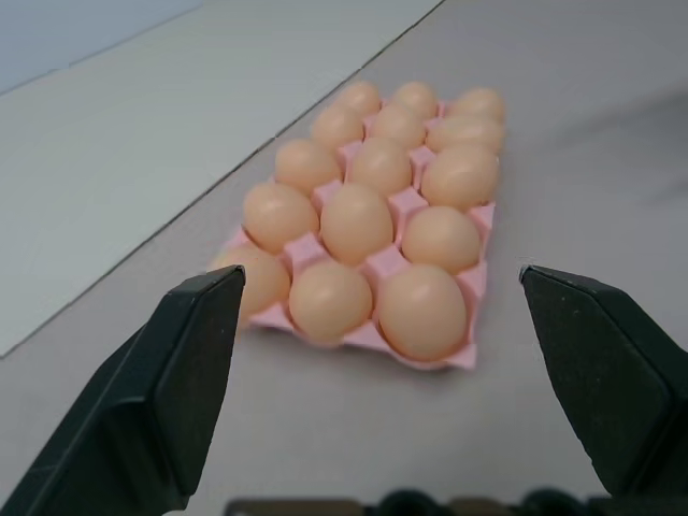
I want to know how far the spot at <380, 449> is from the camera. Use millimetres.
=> Approx. 171 mm
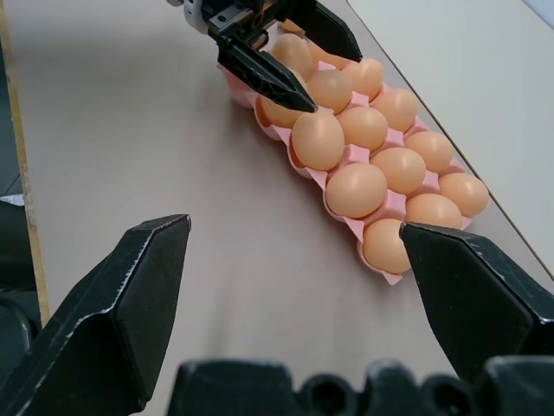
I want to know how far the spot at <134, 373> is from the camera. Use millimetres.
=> Approx. 63 mm
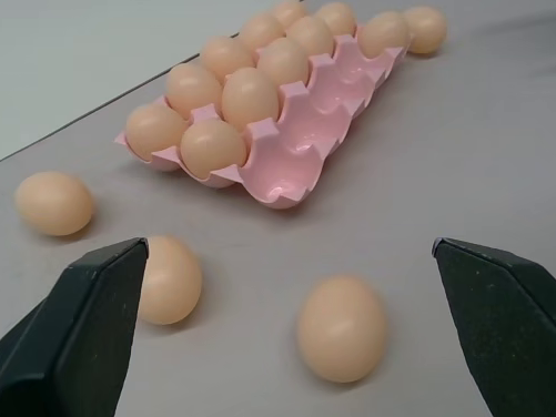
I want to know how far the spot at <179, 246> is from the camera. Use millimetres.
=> Approx. 212 mm
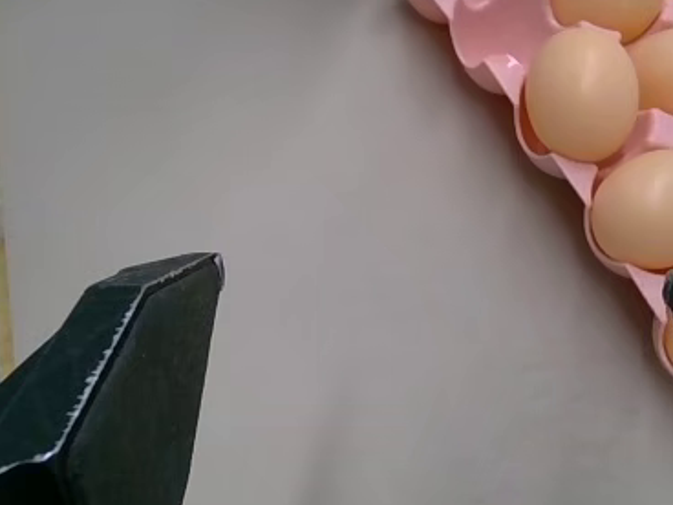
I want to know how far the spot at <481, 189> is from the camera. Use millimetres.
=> Approx. 271 mm
